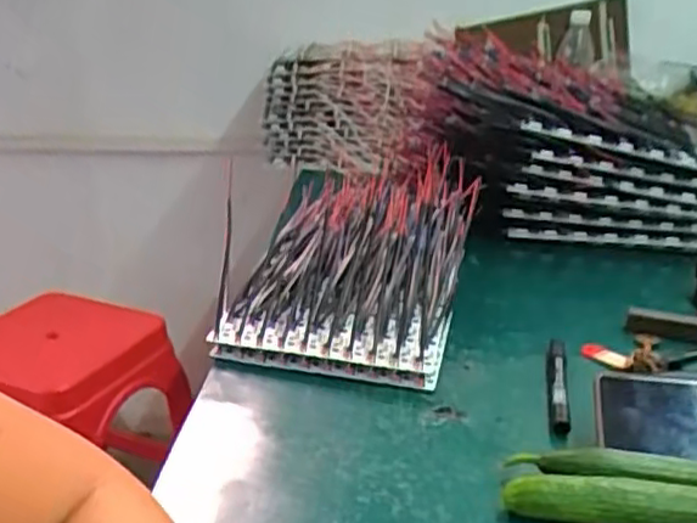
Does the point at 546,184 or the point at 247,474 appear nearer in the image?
the point at 247,474

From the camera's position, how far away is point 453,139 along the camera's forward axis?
952mm

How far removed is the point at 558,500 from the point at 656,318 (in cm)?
32.0

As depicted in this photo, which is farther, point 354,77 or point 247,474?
point 354,77

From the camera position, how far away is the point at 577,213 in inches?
37.49

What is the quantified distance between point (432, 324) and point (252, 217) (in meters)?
0.686

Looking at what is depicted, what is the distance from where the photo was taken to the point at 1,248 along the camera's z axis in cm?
161.7

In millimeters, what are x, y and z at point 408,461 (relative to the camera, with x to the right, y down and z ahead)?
(42, 142, 554)

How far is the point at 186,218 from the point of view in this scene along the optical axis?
149.7 centimetres

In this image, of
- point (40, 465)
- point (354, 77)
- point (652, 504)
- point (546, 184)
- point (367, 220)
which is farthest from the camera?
point (354, 77)

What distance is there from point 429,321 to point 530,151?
318mm

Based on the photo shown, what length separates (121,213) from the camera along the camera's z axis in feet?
5.133

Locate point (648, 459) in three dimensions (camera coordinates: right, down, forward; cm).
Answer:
(20.1, 13.3, 52.7)

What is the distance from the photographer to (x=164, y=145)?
4.877 feet

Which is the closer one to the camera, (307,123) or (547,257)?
(547,257)

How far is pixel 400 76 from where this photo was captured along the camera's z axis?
1.213m

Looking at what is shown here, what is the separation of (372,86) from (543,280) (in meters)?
0.451

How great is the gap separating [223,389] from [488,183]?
0.442 metres

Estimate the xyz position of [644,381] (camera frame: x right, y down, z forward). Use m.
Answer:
(0.221, 0.090, 0.588)

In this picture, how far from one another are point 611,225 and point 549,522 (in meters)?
0.539

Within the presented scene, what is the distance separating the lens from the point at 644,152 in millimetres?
918

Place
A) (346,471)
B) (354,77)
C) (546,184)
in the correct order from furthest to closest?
1. (354,77)
2. (546,184)
3. (346,471)

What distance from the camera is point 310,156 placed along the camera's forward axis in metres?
1.216
